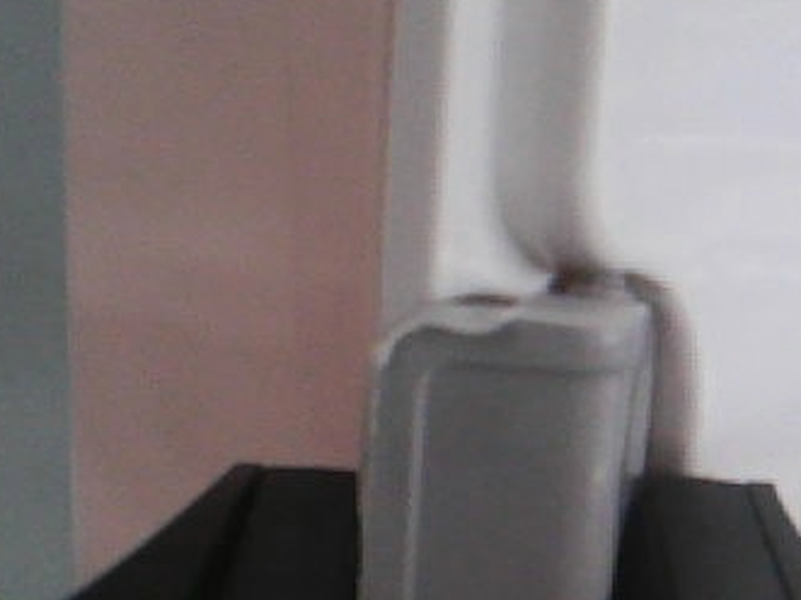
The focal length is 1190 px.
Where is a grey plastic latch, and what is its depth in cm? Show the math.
Pixel: (511, 405)
Edge pixels: (366, 469), (635, 474)
Size in the image = √((635 − 366)² + (474 − 469)²) = 269 px
True size ≈ 2.3 cm
Distance from the camera = focal length × true size / size in the image = 1190 × 2.3 / 269 = 10.2 cm
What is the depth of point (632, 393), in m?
0.10
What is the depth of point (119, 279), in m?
0.13
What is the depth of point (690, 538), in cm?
9.8
